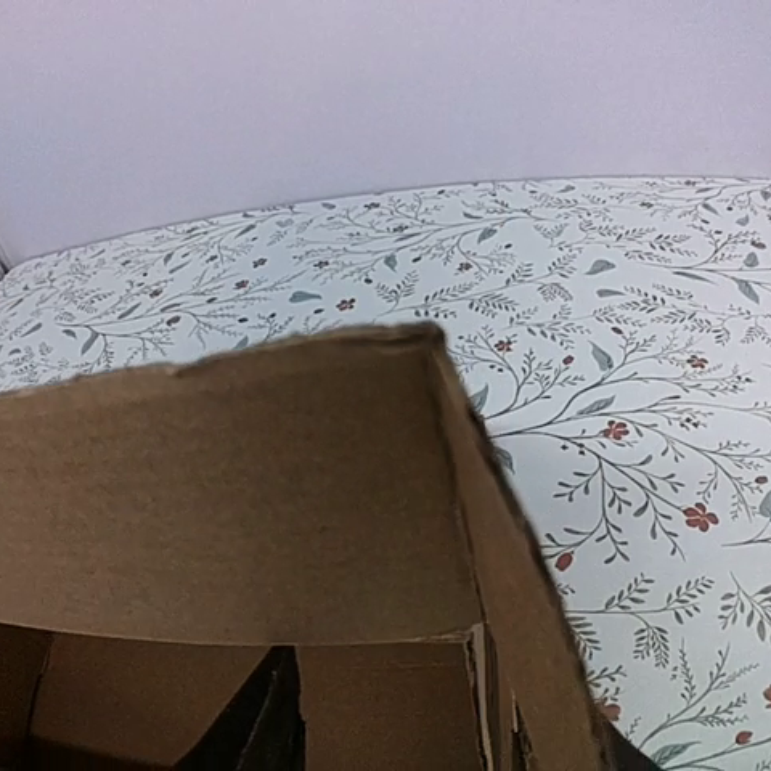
in gripper frame, up/down to the box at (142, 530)? Measure in inches.
Answer: up 1.3
Tell me the sideways offset of the box relative to the end effector. Measure in inches.
Answer: left 1.6
